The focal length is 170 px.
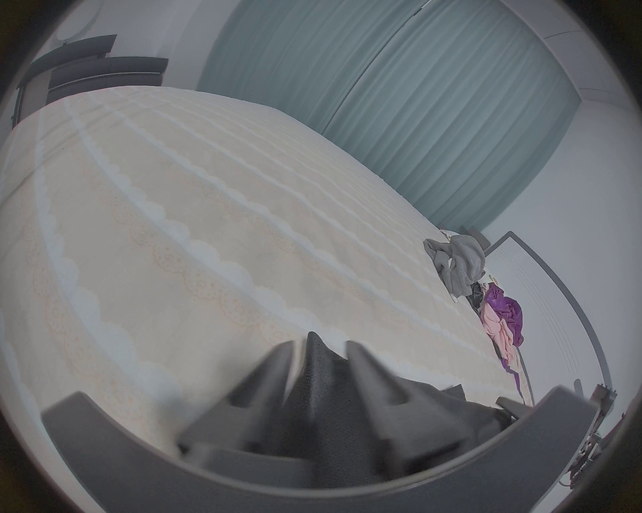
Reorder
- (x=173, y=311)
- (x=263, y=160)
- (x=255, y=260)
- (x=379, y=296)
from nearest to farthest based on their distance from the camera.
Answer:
(x=173, y=311) < (x=255, y=260) < (x=379, y=296) < (x=263, y=160)

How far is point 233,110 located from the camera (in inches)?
16.00

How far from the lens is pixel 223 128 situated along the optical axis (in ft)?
0.861

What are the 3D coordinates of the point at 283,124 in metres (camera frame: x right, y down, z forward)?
(-0.151, -0.535, 0.591)

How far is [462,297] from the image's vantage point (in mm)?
410

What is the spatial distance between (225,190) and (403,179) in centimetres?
150.8

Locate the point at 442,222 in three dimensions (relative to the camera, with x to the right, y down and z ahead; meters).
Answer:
(1.131, -0.313, 1.388)

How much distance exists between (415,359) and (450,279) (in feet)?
0.936

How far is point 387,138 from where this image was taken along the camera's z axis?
115.8 centimetres

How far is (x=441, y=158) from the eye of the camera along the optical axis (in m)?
1.102

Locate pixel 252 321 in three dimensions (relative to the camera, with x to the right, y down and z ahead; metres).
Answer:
(-0.041, 0.039, 0.097)

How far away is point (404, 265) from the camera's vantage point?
0.928 feet

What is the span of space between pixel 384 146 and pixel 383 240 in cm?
130.4

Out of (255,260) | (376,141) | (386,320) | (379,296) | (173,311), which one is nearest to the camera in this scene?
(173,311)

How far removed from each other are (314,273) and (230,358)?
0.095m

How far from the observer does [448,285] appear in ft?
1.122

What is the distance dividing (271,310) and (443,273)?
41.3 centimetres

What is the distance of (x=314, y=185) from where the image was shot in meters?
0.289

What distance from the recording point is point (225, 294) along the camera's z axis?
0.098 metres

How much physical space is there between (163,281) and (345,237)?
197 millimetres

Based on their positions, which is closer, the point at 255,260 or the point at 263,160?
the point at 255,260

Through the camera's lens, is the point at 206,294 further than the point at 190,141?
No

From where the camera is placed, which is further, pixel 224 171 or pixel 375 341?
pixel 224 171
